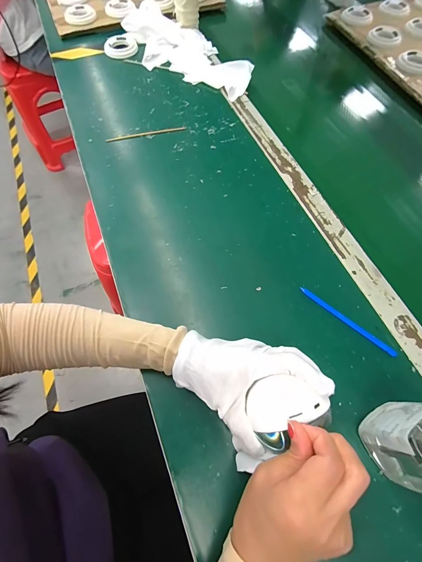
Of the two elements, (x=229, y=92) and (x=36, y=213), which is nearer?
(x=229, y=92)

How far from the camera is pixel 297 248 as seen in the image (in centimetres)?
39.5

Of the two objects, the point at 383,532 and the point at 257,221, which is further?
the point at 257,221

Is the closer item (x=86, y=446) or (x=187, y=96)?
(x=86, y=446)

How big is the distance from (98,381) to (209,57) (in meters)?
1.10

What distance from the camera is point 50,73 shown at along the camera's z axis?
3.967 ft

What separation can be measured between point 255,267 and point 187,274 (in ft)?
0.32

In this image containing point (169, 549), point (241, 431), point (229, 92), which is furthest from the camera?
point (229, 92)

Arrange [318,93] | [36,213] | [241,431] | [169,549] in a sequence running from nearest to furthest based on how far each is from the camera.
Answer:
[241,431]
[169,549]
[318,93]
[36,213]

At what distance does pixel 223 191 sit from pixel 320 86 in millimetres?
889

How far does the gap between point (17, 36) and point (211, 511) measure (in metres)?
1.58

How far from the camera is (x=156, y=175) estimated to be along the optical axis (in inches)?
18.04

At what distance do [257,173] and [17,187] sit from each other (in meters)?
1.57

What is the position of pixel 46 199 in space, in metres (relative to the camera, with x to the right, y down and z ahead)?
(-0.891, -0.442, 1.484)

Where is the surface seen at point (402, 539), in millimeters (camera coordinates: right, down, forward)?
(181, 244, 259)

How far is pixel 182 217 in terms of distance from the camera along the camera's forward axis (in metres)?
0.42

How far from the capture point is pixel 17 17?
99.6cm

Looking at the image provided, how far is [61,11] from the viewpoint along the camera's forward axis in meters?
0.69

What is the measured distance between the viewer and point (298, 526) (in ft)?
0.56

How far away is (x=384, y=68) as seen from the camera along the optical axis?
2.054 feet

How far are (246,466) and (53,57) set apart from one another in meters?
0.87

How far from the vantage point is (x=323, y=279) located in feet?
1.23

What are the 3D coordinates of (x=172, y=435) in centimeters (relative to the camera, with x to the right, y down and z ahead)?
(-4.2, 16.9, 29.9)
